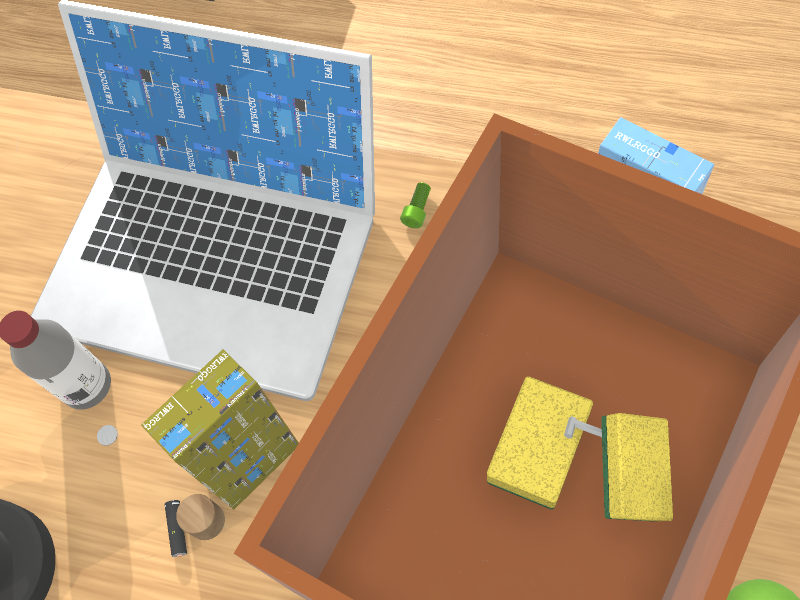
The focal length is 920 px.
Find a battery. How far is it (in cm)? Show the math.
Position in the image: (175, 530)
Opposite edges: (171, 500), (179, 556)
Apparent size = √((179 − 171)² + (556 − 500)²) = 57 px
Real size ≈ 5.2 cm
Depth = focal length × real size ÷ apparent size = 920 × 5.2 ÷ 57 = 83.9 cm
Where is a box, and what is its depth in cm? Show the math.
Position in the image: (223, 430)
Opposite edges: (185, 469), (263, 391)
Apparent size = √((263 − 185)² + (469 − 391)²) = 110 px
Real size ≈ 8.6 cm
Depth = focal length × real size ÷ apparent size = 920 × 8.6 ÷ 110 = 71.9 cm
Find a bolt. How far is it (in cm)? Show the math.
Position in the image: (416, 207)
Opposite edges: (409, 226), (424, 183)
Apparent size = √((424 − 409)² + (226 − 183)²) = 46 px
Real size ≈ 4.7 cm
Depth = focal length × real size ÷ apparent size = 920 × 4.7 ÷ 46 = 94.0 cm
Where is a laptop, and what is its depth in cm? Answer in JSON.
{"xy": [216, 196], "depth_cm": 99.4}
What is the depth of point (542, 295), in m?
0.92
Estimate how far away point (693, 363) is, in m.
0.88
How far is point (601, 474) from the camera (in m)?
0.85
